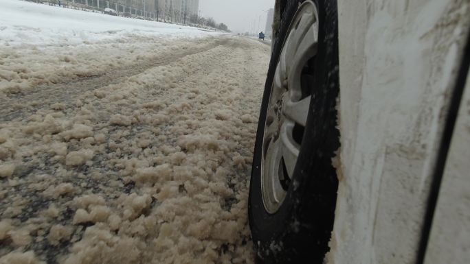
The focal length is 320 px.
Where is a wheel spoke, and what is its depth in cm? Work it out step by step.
Pixel: (300, 53)
Edge pixels: (293, 100), (309, 17)
Apparent size = sqrt((309 - 293)**2 + (100 - 17)**2) = 85 px
True size ~ 16.0 cm
Distance from the camera = focal length * true size / apparent size = 320 * 16.0 / 85 = 60.2 cm
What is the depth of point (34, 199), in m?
0.63
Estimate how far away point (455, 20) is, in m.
0.29
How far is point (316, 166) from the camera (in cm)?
42.4
